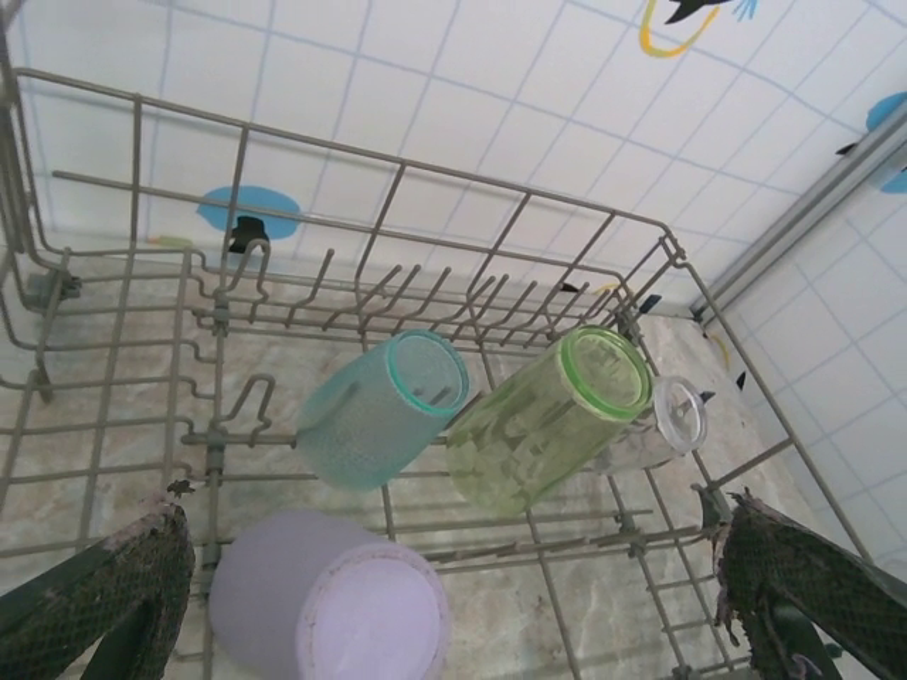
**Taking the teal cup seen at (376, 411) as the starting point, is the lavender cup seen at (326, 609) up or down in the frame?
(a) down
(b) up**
a

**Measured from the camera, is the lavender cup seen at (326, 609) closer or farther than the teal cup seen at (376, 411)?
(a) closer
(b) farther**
a

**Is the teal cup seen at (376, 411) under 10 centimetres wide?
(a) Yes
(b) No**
a

